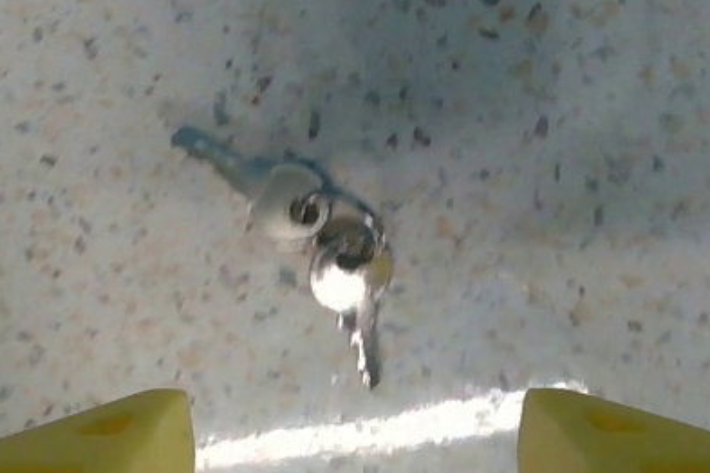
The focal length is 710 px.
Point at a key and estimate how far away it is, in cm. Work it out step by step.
Position in the image: (282, 190)
Edge pixels: (174, 134), (324, 225)
Size in the image = √((324 − 174)² + (225 − 134)²) = 175 px
Real size ≈ 3.0 cm
Depth = focal length × real size / size in the image = 710 × 3.0 / 175 = 12.2 cm
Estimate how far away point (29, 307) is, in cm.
13.7
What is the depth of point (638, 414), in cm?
8.1
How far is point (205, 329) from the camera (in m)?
0.13
